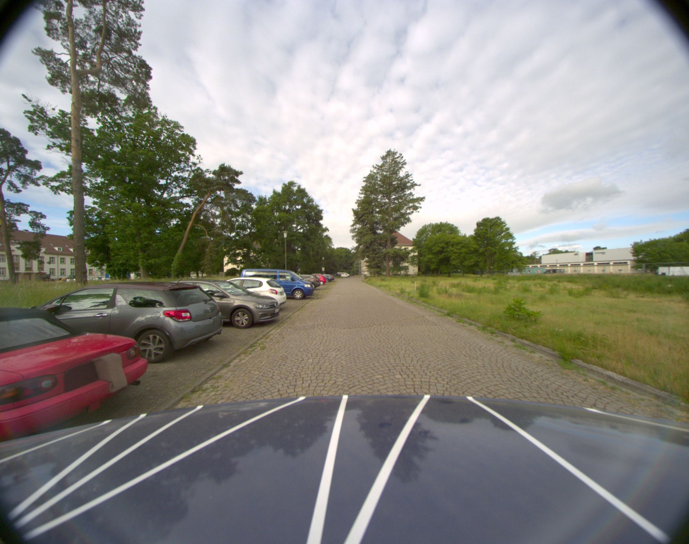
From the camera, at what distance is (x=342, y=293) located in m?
20.6

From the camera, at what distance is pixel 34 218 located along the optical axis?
114ft

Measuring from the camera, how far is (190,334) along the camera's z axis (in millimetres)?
4646

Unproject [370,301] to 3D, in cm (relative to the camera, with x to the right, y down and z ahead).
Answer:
(137, 149, 1368)

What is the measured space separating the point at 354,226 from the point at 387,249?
13.0 metres

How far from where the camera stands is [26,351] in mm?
2734

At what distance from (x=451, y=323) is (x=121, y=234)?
4449 cm

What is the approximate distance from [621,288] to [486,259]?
106 ft

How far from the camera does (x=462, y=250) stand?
183 feet

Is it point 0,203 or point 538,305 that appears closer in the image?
point 538,305

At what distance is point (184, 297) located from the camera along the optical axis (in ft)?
16.1

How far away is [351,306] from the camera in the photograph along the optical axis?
11686mm

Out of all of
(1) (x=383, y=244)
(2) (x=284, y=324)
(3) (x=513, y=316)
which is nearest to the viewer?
(3) (x=513, y=316)

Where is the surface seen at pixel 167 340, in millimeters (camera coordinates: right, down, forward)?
(-3176, 1165, 4296)

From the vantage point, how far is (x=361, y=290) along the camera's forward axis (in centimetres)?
2192

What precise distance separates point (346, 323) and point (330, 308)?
12.6 feet

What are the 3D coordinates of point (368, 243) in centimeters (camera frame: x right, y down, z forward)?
(507, -693, 5434)

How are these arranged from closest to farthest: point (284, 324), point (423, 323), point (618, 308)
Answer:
point (423, 323), point (284, 324), point (618, 308)

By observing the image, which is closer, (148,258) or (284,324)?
(284,324)

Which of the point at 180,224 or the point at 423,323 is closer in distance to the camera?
the point at 423,323

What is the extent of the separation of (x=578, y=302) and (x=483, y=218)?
38.8 metres

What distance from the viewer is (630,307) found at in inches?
376

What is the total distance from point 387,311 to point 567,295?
32.6 feet
